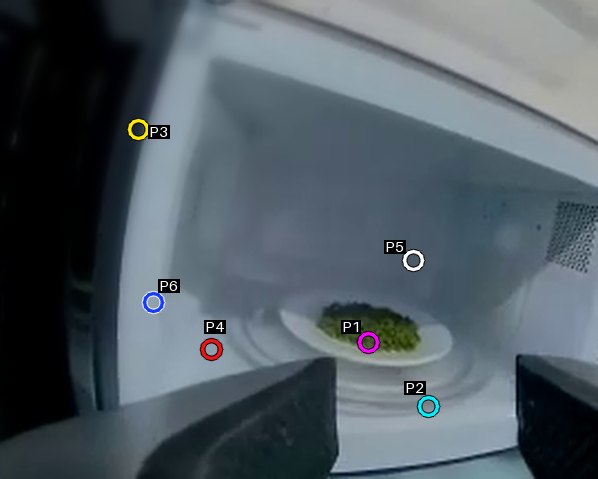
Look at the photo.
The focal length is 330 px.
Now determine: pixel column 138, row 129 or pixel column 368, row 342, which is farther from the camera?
Pixel column 368, row 342
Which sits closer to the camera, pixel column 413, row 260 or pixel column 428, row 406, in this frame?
Pixel column 428, row 406
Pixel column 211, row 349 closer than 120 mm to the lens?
No
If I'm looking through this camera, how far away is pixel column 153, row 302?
Approximately 167 mm
